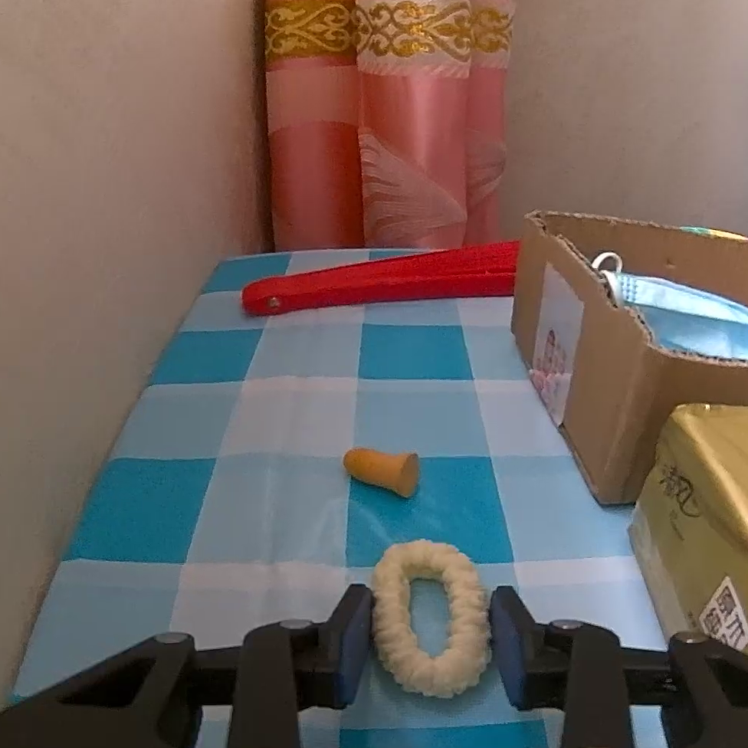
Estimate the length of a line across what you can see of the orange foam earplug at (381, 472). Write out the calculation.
Physical size ≈ 2.7 cm
Opposite edges: (345, 469), (419, 476)
Size in the image = sqrt((419 - 345)^2 + (476 - 469)^2) = 74 px
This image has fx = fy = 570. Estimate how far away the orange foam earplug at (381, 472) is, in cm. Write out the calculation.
Depth = focal length * physical size / size in the image = 570 * 2.7 / 74 = 20.8 cm
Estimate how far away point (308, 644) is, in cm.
9.8
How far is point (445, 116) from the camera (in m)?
0.39
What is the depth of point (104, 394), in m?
0.21
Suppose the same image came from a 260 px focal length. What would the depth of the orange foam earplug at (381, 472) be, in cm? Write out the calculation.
Depth = focal length * physical size / size in the image = 260 * 2.7 / 74 = 9.5 cm
